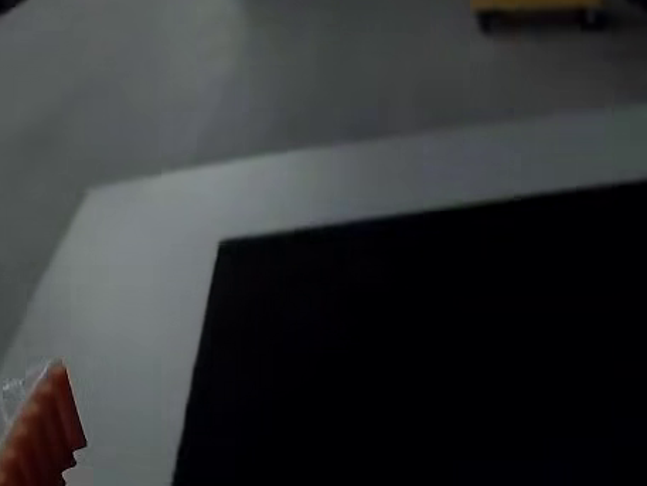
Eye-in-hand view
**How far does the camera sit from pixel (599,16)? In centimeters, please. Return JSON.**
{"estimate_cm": 400.5}

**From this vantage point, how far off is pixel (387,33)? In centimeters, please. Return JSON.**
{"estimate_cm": 426.4}

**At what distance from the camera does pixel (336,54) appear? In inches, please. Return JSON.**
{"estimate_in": 160.0}

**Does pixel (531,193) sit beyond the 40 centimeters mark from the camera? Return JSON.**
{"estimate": true}

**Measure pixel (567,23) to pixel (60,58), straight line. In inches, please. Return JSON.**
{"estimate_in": 134.2}

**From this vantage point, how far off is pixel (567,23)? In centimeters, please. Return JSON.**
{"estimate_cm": 401.1}

